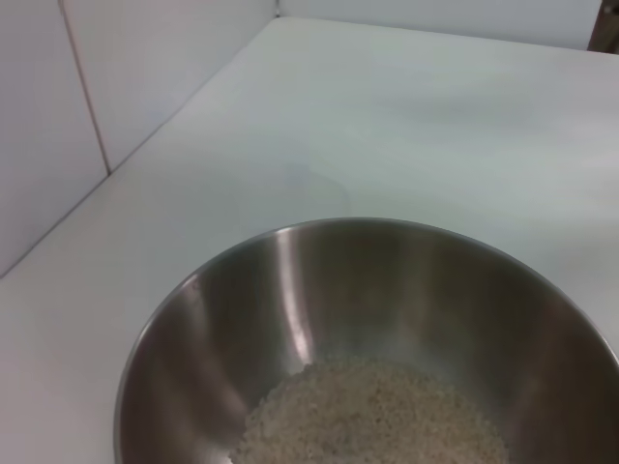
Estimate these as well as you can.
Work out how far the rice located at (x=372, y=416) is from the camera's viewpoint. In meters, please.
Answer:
That's 0.344 m.
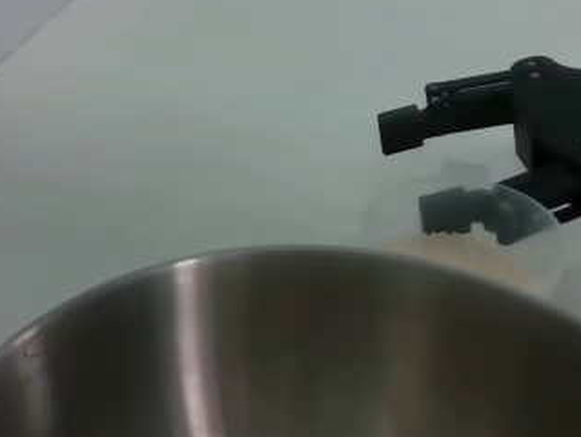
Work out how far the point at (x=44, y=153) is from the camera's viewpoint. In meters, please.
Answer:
That's 0.572 m.
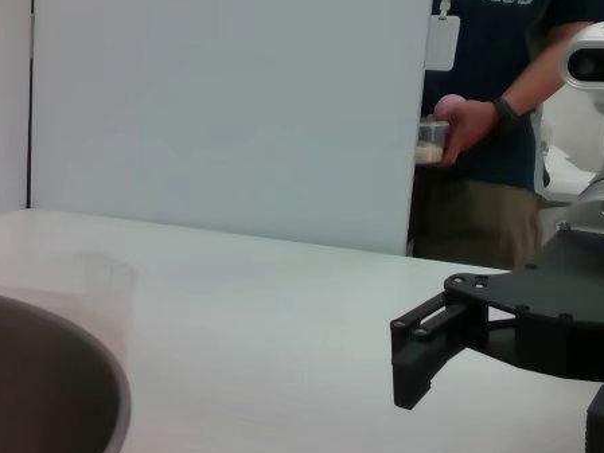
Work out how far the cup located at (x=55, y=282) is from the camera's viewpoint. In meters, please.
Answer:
That's 0.605 m.
